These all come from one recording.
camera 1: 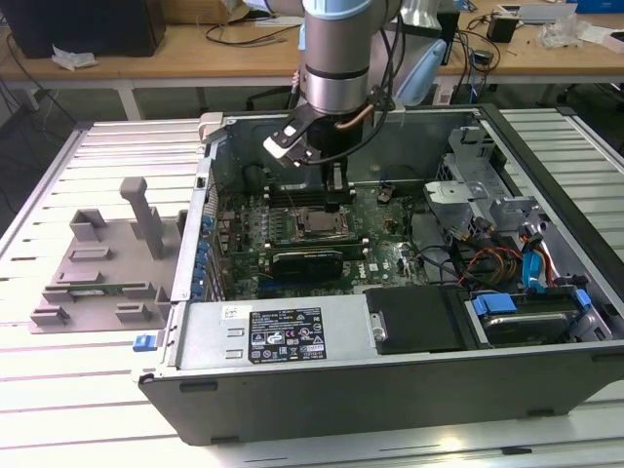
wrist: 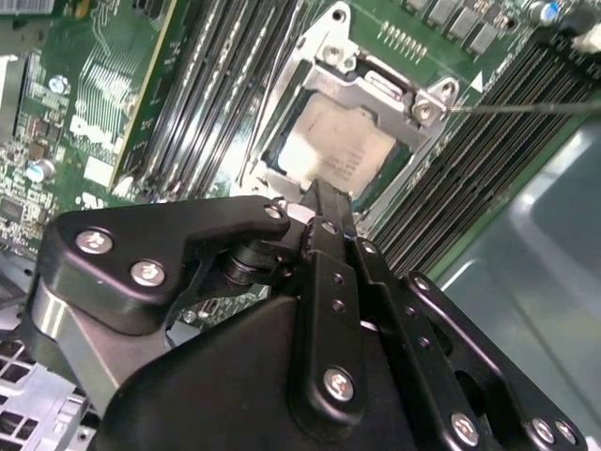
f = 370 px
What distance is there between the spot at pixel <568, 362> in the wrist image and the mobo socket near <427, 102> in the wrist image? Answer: ~11.3 centimetres
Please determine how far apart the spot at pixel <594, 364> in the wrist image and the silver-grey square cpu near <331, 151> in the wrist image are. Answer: Best guess: 12.5 centimetres.
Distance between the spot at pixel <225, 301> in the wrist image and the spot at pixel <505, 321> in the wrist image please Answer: Estimated: 15.0 centimetres.
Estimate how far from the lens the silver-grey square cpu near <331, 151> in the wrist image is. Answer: 16.9 centimetres.
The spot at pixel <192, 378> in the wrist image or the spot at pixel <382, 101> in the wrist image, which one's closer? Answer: The spot at pixel <192, 378> in the wrist image is the nearer one.
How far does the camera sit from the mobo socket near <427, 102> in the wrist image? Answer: 16.0 centimetres from the camera.
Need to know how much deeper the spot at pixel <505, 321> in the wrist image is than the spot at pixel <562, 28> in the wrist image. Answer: Around 2.5 centimetres deeper.
